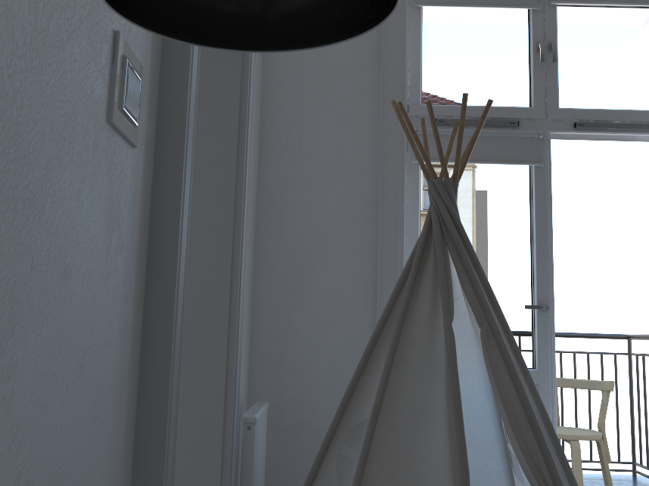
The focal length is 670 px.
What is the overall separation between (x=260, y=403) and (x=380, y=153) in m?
1.12

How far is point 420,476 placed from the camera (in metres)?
1.80

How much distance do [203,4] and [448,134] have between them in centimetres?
253

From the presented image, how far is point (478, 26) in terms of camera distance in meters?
3.06

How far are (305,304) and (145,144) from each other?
1.74 m

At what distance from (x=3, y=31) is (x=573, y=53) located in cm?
291

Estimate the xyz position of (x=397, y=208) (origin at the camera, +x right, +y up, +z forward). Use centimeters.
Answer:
(30, 14, 277)

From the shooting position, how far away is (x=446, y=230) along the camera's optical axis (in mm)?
2083

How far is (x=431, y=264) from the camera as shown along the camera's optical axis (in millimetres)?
2061

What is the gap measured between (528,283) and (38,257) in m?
2.51

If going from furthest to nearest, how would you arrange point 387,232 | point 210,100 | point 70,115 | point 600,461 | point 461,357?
point 600,461 → point 387,232 → point 461,357 → point 210,100 → point 70,115

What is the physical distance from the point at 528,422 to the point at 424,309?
1.39 ft

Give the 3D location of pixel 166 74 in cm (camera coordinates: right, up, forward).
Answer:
(-27, 29, 114)

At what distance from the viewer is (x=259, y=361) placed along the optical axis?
2714mm

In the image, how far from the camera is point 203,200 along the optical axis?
197 cm

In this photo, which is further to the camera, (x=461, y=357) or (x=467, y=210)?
(x=467, y=210)

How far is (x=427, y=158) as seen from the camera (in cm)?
212

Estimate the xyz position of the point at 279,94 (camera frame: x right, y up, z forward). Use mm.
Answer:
(-193, 637, 2869)

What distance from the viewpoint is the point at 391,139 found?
2.81 metres

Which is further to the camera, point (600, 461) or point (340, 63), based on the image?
point (600, 461)

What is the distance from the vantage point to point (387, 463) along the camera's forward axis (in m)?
1.82

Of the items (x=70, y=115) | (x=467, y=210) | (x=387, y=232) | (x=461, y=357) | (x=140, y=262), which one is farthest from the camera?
(x=467, y=210)

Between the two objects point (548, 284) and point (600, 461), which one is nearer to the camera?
point (548, 284)
